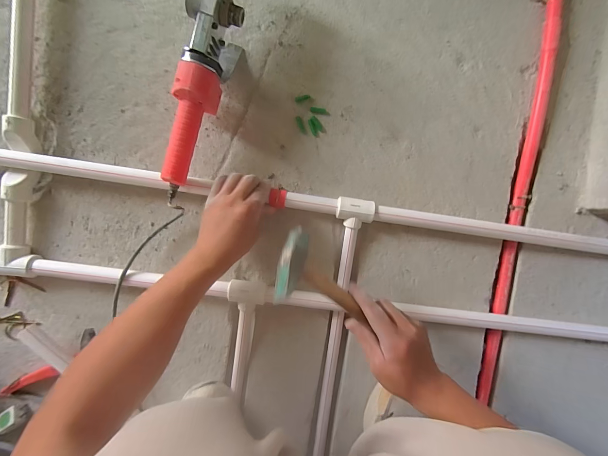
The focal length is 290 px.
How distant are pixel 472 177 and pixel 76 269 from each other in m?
0.685

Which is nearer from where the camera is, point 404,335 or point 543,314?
point 404,335

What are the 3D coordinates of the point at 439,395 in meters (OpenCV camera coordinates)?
(0.162, 0.200, 0.351)

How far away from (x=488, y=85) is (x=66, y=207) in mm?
733

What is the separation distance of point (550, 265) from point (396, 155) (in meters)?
0.338

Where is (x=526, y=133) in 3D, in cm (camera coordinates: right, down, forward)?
(37.9, -16.2, 50.1)

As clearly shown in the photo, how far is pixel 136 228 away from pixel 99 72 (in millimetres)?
255

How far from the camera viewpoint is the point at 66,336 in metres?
0.507

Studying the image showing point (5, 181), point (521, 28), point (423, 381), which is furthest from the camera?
point (521, 28)

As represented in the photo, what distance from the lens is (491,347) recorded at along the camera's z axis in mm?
531

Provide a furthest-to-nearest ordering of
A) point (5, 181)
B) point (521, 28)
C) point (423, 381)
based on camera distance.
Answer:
point (521, 28), point (5, 181), point (423, 381)

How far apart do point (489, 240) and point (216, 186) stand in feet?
1.541

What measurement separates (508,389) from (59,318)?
0.797 metres

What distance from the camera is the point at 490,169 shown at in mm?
504

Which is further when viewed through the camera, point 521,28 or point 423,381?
point 521,28

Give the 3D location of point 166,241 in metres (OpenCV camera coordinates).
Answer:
(-0.230, 0.023, 0.493)

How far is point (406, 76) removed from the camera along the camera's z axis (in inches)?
19.29

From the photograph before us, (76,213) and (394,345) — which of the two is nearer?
(394,345)

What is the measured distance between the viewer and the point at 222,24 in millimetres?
410

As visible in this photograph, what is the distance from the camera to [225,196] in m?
0.413

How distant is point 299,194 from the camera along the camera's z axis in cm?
47.9

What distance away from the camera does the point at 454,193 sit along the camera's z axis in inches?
19.93

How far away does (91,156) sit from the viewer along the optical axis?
48.0 centimetres
